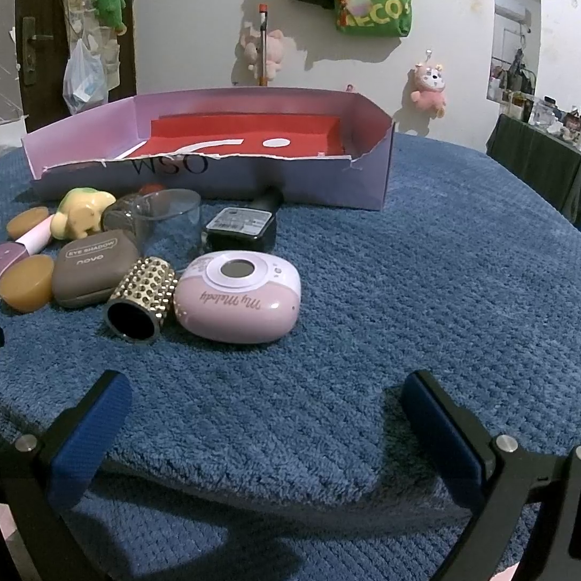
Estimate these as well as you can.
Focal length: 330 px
From the look of it, the purple nail polish bottle at (5, 255) is 155 mm from the camera.
Comparing the blue cloth at (468, 282) with the pink compact at (233, 296), the object at greater depth is the blue cloth.
The physical width of the pink compact at (233, 296) comes out to 50 mm.
